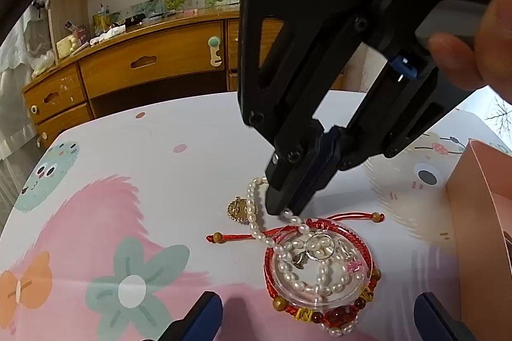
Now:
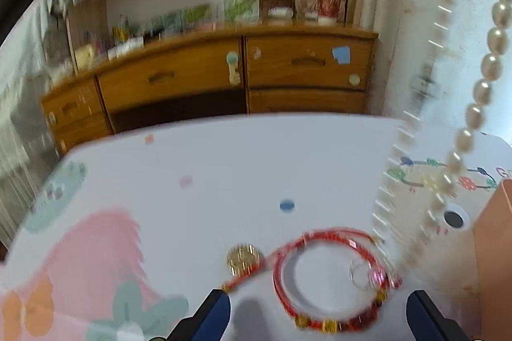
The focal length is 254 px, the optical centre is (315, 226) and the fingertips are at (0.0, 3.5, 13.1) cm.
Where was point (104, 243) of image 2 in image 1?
[102, 209]
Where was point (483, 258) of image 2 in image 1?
[456, 211]
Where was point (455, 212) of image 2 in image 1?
[429, 171]
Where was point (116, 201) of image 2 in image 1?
[112, 171]
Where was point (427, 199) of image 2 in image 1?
[402, 160]
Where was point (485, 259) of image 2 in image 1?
[458, 212]
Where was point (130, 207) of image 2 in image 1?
[127, 174]
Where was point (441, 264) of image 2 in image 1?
[419, 213]
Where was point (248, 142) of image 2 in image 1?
[235, 113]
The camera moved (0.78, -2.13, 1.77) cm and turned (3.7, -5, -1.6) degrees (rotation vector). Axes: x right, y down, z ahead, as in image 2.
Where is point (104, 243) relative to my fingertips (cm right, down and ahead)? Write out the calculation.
Match in image 1: (102, 209)
Lens distortion: significant, but it mostly cancels in the depth
Without the rotation = (102, 209) rotated by (-3.7, 5, 1.6) degrees = (138, 221)
Disparity in x = 138 - 104 = 34 px
Pixels from centre = 138 - 315 = -177 px
Depth = (focal length * move right - pixels from centre * move ahead) / disparity = (254 * 0.78 - (-177) * 1.77) / 34 = (198.12 - (-313.29)) / 34 = 511.41 / 34 = 15.0 cm
Right of the camera ~ -16.9 cm
Down from the camera ~ 1.4 cm
From the fingertips = (right, down, depth) - fingertips = (-16.9, 1.4, 15.0) - (0.0, 3.5, 13.1) = (-16.9, -2.1, 1.9) cm
Between the fingers? no
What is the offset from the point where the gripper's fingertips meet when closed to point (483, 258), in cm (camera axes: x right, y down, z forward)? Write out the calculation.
Match in image 1: (456, 211)
Lens distortion: too large to triangulate
Estimated depth ~ 14.6 cm
Right of the camera ~ 11.5 cm
Down from the camera ~ 2.2 cm
From the fingertips = (right, down, depth) - fingertips = (11.5, 2.2, 14.6) - (0.0, 3.5, 13.1) = (11.5, -1.3, 1.5) cm
Between the fingers? no
